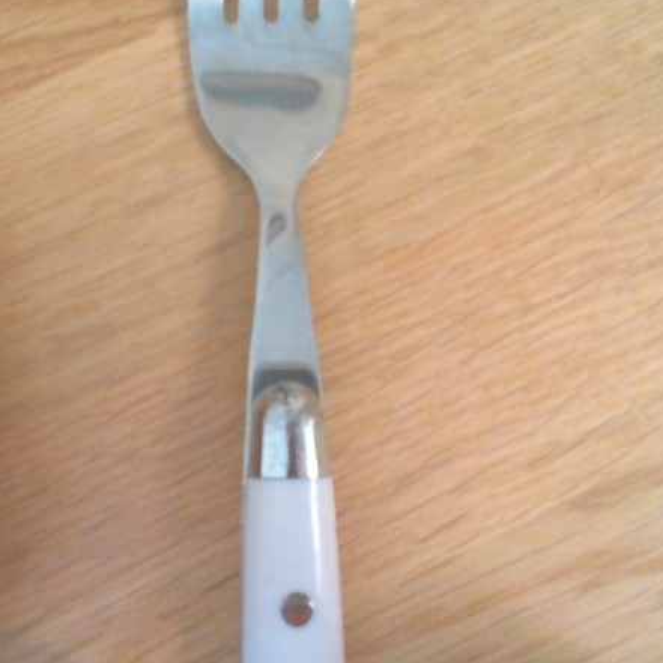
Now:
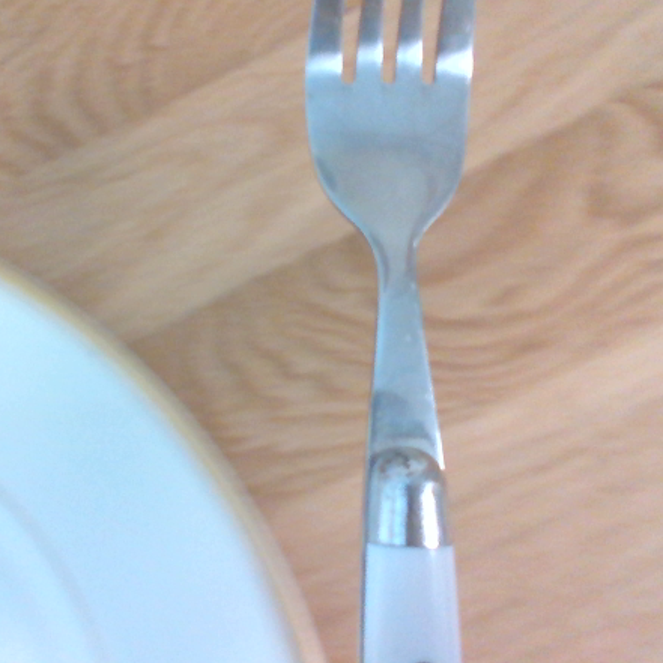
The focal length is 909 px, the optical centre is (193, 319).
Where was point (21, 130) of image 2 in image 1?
out of view
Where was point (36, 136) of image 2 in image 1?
out of view
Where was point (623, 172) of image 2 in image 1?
out of view
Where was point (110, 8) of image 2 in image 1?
out of view
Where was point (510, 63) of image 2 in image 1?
out of view
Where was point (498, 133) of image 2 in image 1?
out of view
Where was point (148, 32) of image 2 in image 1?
out of view
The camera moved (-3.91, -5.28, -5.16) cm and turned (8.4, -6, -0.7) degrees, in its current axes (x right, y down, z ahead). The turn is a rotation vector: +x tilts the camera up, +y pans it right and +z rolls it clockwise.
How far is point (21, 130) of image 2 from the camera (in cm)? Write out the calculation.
Match in image 1: out of view, so can't triangulate
Estimated depth ~ 23.8 cm
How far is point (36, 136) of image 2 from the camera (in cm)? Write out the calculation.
Match in image 1: out of view, so can't triangulate
Estimated depth ~ 23.7 cm
